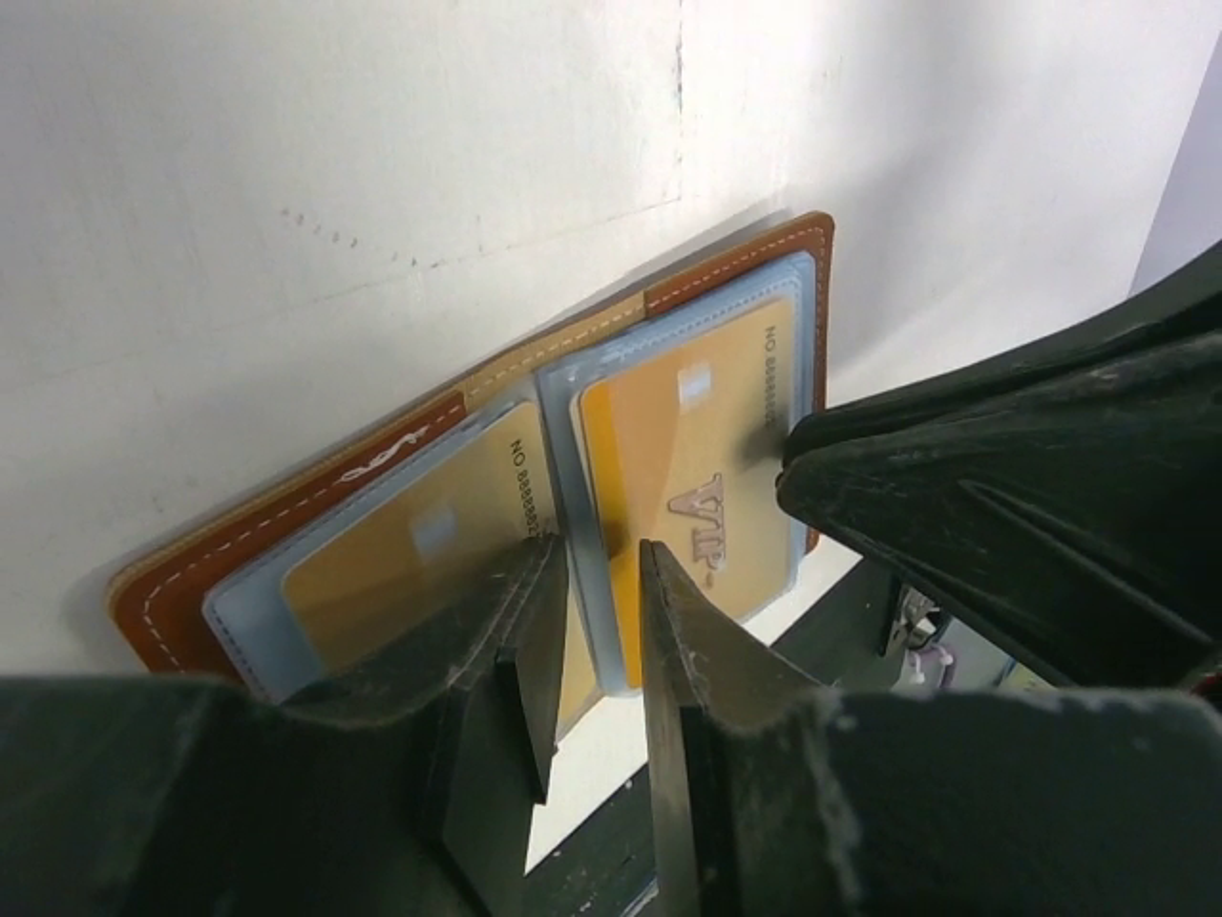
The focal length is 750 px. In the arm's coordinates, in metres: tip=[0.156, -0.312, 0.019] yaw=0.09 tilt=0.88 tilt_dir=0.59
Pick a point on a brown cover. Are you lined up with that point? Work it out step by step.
Brown cover: pixel (159, 593)
Spot straight below the gripper: (575, 534)
Error right in the picture ≈ -0.071 m
Error up in the picture ≈ 0.023 m, ignoring height (the point only appears below the landing spot because of the viewpoint)
Picture right, in the arm's axes = (cos(yaw), sin(yaw)) = (cos(0.09), sin(0.09)) = (0.996, 0.090)
Picture up, in the arm's axes = (-sin(yaw), cos(yaw)) = (-0.090, 0.996)
Move = error right · picture right + error up · picture up = -0.071 · (0.996, 0.090) + 0.023 · (-0.090, 0.996) = (-0.073, 0.017) m
New position = tip + move = (0.156, -0.312) + (-0.073, 0.017) = (0.083, -0.295) m
Distance to move = √((-0.073)² + 0.017²) = 0.075 m
Lined up (within 0.02 m)? 0.075 ≥ 0.02, so no
